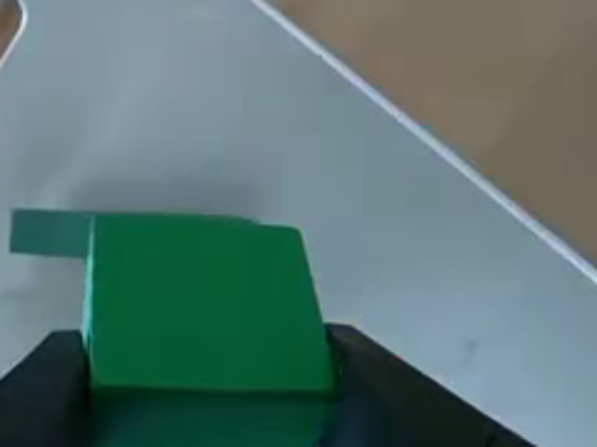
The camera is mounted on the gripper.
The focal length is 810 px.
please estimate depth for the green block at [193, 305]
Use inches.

Somewhere near 3.8 inches.

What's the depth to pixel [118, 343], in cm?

About 9.2 centimeters from the camera.

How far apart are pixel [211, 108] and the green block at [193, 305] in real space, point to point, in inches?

Just about 5.8 inches.

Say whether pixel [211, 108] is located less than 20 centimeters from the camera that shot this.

No

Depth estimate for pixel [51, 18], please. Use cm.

Close to 20.9 centimeters.

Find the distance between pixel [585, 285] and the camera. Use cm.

Approximately 19.5 centimeters.

